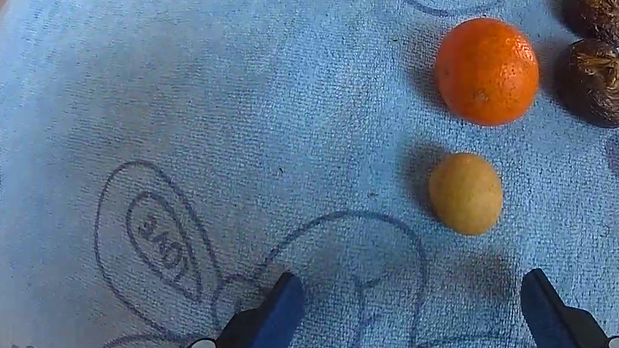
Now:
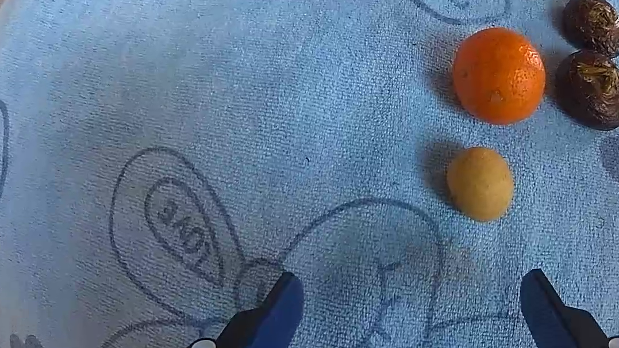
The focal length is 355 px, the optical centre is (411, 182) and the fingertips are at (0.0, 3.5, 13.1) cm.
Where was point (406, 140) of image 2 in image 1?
[385, 146]
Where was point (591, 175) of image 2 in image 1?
[595, 178]
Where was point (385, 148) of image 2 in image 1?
[363, 156]
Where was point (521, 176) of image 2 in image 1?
[514, 182]
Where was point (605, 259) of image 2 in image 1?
[610, 271]
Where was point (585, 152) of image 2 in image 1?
[588, 153]
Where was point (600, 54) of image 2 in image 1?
[604, 43]
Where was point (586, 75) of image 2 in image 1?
[587, 67]
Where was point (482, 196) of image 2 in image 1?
[466, 207]
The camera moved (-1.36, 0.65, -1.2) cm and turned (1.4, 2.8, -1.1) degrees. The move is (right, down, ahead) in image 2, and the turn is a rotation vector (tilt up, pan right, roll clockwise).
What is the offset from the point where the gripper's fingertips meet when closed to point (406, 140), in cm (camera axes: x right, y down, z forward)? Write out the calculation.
In image 1: (385, 146)
Lens distortion: small
With the camera's turn undone = (385, 146) rotated by (-1.4, -2.8, 1.1) degrees = (368, 154)
Disparity in x = 368 - 406 = -38 px
Pixels from centre = 368 - 411 = -43 px
Depth = (focal length · move right - pixels from centre · move ahead) / disparity = (355 · (-1.36) - (-43) · (-1.2)) / (-38) = (-482.8 - 51.6) / (-38) = -534.4 / (-38) = 14.1 cm
Right of the camera = (x - centre x) · depth / focal length = (406 - 411) · 14.1 / 355 = -0.2 cm
Down from the camera = (y - centre y) · depth / focal length = (140 - 182) · 14.1 / 355 = -1.7 cm
Offset = (right, down, depth) - fingertips = (-0.2, -1.7, 14.1) - (0.0, 3.5, 13.1) = (-0.2, -5.2, 1.0) cm
Would closing now pinch that exact spot? no
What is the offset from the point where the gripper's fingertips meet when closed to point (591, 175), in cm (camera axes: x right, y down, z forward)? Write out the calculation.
In image 1: (595, 178)
Lens distortion: too large to triangulate
Depth by eye ≈ 15.4 cm
Right of the camera ≈ 8.6 cm
Down from the camera ≈ -0.4 cm
Offset = (right, down, depth) - fingertips = (8.6, -0.4, 15.4) - (0.0, 3.5, 13.1) = (8.6, -3.9, 2.3) cm
Would closing now pinch that exact spot? no
